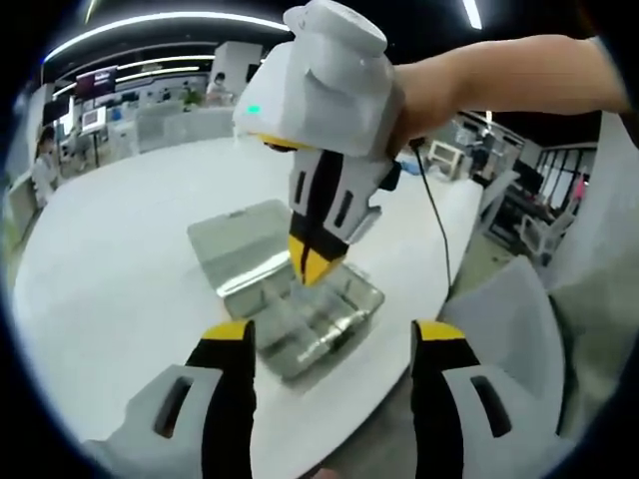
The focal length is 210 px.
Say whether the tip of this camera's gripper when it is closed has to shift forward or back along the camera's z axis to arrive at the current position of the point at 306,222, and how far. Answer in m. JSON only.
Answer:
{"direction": "forward", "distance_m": 0.040}

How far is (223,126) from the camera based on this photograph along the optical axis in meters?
0.978

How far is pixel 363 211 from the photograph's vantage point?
0.436 feet

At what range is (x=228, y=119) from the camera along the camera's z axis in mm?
985

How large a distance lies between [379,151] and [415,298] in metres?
0.289

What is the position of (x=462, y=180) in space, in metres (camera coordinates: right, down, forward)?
(0.962, -0.373, 1.275)

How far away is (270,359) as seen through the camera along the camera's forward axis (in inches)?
7.94

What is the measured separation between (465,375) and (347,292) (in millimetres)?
244

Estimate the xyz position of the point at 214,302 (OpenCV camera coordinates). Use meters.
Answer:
(-0.154, 0.095, 0.245)

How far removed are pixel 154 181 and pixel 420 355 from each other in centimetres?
73.8

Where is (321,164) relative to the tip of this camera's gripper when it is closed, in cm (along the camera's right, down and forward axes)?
(-0.2, -10.0, 2.4)

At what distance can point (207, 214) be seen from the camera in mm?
399

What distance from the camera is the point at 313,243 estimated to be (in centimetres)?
16.5

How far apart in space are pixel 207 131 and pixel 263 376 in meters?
1.176

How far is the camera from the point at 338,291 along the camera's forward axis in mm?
296

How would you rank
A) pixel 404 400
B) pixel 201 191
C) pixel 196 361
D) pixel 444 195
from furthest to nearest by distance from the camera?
pixel 444 195
pixel 201 191
pixel 404 400
pixel 196 361

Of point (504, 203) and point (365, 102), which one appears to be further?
point (504, 203)

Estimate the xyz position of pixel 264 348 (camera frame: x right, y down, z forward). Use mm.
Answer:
(-75, 135, 211)

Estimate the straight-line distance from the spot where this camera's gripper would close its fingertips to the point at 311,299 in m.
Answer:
0.169

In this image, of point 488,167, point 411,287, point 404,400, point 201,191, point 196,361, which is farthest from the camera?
point 488,167

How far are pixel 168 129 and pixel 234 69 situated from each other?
3.883 m

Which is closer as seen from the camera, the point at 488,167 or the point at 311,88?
the point at 311,88

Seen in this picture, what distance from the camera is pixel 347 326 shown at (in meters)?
0.212

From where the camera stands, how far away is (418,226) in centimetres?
53.5

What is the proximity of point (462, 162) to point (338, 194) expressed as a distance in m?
1.443

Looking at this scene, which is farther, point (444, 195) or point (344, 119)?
point (444, 195)

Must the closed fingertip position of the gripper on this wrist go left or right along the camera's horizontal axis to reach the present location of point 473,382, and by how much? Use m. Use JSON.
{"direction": "right", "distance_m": 0.055}
